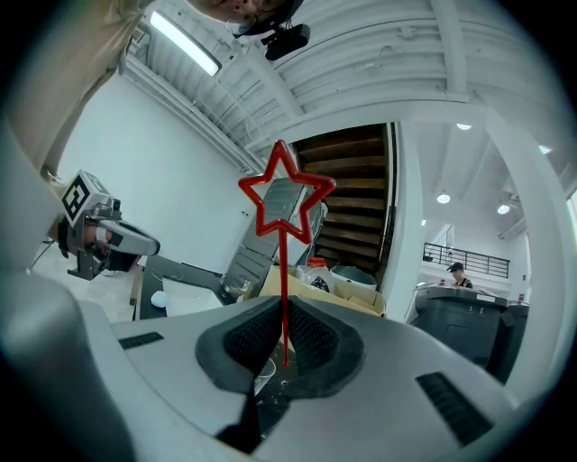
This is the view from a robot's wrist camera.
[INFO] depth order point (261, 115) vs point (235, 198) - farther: Point (235, 198).
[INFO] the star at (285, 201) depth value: 129 cm.
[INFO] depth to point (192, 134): 196 cm.
